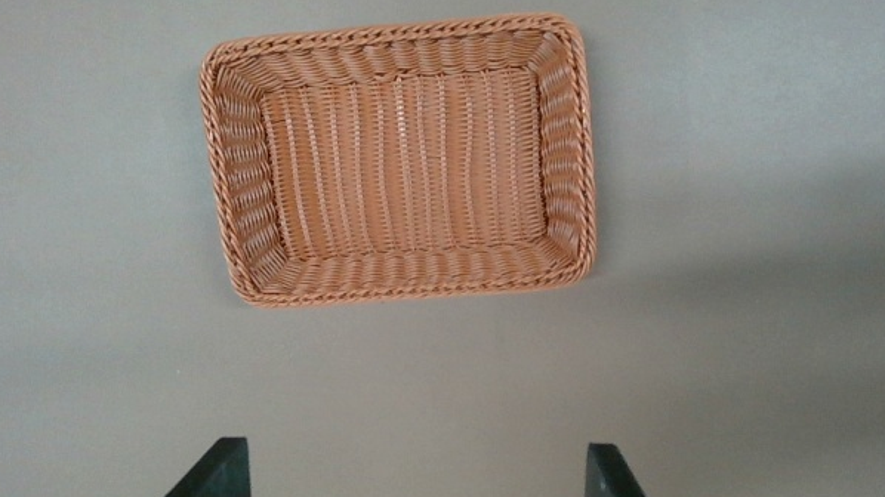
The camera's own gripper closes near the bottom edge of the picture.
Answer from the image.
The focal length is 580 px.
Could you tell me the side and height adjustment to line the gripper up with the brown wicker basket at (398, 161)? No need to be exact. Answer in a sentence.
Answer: Jog 0.05 meters left and 0.12 meters up.
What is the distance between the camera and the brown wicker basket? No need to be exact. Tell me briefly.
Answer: About 0.58 meters.
